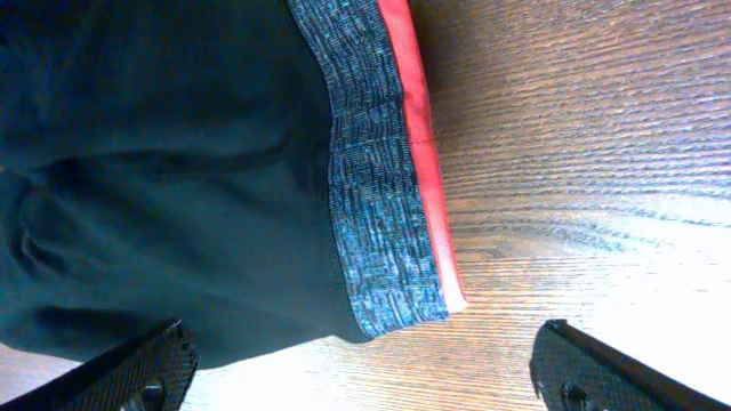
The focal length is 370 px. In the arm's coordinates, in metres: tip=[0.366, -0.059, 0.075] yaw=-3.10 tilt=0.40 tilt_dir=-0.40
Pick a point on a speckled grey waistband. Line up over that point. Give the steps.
Speckled grey waistband: pixel (377, 209)
Spot straight below the gripper: (407, 269)
Gap right in the image ~ -0.012 m
Gap up in the image ~ 0.022 m
Image right, in the arm's axes = (cos(yaw), sin(yaw)) = (cos(-3.10), sin(-3.10)) = (-0.999, -0.042)
Image up, in the arm's axes = (-sin(yaw), cos(yaw)) = (0.042, -0.999)
Move = gap right * image right + gap up * image up = -0.012 * (-0.999, -0.042) + 0.022 * (0.042, -0.999) = (0.013, -0.021) m
New position = tip + move = (0.366, -0.059) + (0.013, -0.021) = (0.379, -0.080) m
Length of the move = sqrt(0.013**2 + (-0.021)**2) = 0.025 m
Lined up already (within 0.02 m)? 0.025 >= 0.02, so no
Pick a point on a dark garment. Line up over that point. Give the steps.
Dark garment: pixel (168, 180)
Spot straight below the gripper: (407, 269)
Gap right in the image ~ -0.122 m
Gap up in the image ~ 0.023 m
Image right, in the arm's axes = (cos(yaw), sin(yaw)) = (cos(-3.10), sin(-3.10)) = (-0.999, -0.042)
Image up, in the arm's axes = (-sin(yaw), cos(yaw)) = (0.042, -0.999)
Move = gap right * image right + gap up * image up = -0.122 * (-0.999, -0.042) + 0.023 * (0.042, -0.999) = (0.123, -0.018) m
New position = tip + move = (0.366, -0.059) + (0.123, -0.018) = (0.489, -0.077) m
Length of the move = sqrt(0.123**2 + (-0.018)**2) = 0.124 m
Lined up already (within 0.02 m)? 0.124 >= 0.02, so no
